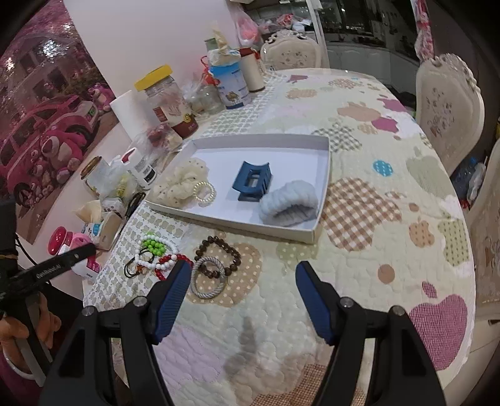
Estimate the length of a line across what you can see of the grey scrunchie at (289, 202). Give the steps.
Physical size ≈ 8.1 cm
Opposite edges: (258, 213), (317, 196)
Size in pixels = sqrt((317 - 258)^2 + (213 - 196)^2) = 61 px
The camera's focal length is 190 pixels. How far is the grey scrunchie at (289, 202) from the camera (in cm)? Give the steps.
Distance from the camera = focal length * physical size / size in pixels = 190 * 8.1 / 61 = 25.2 cm
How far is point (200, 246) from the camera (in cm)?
28.8
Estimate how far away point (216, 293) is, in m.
0.236
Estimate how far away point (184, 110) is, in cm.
51.8
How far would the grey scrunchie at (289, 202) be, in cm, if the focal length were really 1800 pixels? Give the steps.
Distance from the camera = focal length * physical size / size in pixels = 1800 * 8.1 / 61 = 239.0 cm
